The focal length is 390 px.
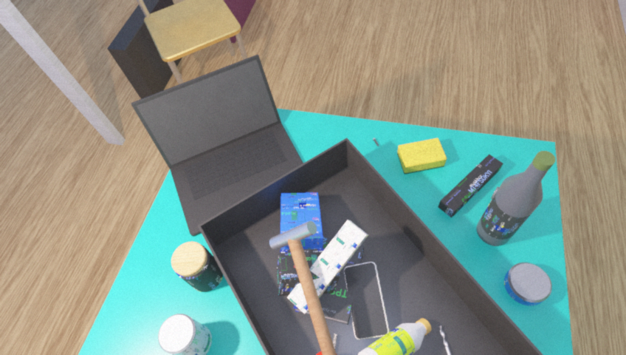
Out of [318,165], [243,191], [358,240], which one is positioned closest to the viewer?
[358,240]

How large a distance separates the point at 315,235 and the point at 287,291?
0.125m

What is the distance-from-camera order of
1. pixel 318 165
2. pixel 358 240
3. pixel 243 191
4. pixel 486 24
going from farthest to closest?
pixel 486 24, pixel 243 191, pixel 318 165, pixel 358 240

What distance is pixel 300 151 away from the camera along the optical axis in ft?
3.571

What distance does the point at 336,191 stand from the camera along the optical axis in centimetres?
101.0

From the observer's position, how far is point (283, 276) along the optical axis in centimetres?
76.4

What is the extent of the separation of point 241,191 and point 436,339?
22.55 inches

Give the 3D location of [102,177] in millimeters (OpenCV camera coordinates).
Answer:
(-1177, 2, 2210)

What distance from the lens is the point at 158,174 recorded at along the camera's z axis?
2.186 meters

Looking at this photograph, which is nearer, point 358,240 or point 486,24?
point 358,240

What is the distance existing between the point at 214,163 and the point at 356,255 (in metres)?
0.466

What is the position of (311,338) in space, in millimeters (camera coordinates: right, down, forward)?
(-2, 338, 831)

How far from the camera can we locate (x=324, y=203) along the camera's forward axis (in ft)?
3.262

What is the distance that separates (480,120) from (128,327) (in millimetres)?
1965

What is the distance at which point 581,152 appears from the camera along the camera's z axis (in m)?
2.003

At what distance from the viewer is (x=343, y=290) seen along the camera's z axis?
849mm

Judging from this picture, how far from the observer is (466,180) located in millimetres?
953

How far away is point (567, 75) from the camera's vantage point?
227.3 cm

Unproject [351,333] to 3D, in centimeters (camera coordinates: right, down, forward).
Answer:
(8.0, 32.8, 82.8)

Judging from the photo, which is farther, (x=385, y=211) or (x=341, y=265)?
(x=385, y=211)

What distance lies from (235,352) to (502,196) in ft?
2.067

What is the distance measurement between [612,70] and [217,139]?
235.6 centimetres

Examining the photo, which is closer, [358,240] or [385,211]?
[358,240]
